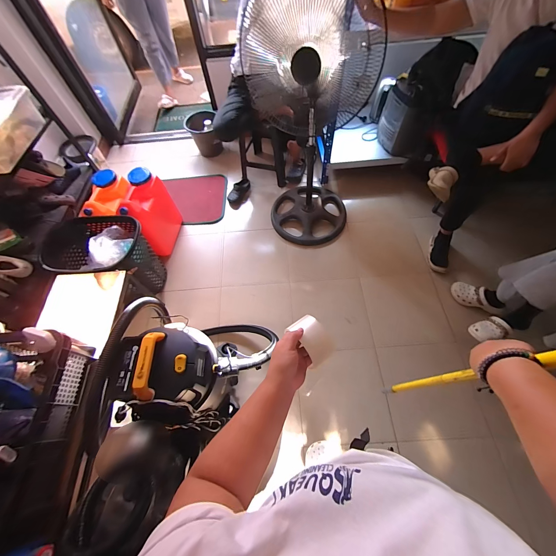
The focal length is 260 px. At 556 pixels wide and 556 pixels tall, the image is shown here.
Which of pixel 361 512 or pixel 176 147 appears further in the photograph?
pixel 176 147

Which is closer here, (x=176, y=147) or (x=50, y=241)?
(x=50, y=241)

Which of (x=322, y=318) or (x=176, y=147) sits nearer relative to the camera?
(x=322, y=318)

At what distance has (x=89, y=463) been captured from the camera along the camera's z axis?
0.861m

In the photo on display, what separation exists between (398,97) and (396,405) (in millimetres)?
1602

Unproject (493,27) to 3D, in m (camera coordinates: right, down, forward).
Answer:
(0.843, -0.976, 1.008)

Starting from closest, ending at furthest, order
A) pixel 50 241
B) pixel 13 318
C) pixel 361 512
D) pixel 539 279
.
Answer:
pixel 361 512
pixel 539 279
pixel 13 318
pixel 50 241

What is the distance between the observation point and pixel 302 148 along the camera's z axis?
1.747 metres

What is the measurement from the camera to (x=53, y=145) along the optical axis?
1.689 m

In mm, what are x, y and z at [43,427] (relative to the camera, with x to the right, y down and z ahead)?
(-669, 425, 736)

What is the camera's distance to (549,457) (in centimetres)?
26.7

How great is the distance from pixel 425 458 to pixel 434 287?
0.798 meters

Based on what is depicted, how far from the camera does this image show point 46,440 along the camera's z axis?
0.742 meters

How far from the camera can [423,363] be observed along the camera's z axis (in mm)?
1243

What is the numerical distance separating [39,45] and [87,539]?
2.326 metres

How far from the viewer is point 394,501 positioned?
0.241 meters

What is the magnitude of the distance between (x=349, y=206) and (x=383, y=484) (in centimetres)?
165.6

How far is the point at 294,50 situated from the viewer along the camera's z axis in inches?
33.05

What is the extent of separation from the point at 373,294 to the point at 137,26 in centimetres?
255.5

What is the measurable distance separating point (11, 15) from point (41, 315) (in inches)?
61.53

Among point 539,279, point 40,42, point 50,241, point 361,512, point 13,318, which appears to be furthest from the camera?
point 40,42

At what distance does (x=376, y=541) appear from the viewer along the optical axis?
21.0cm

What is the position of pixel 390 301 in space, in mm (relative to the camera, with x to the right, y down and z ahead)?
(605, 128, 1389)
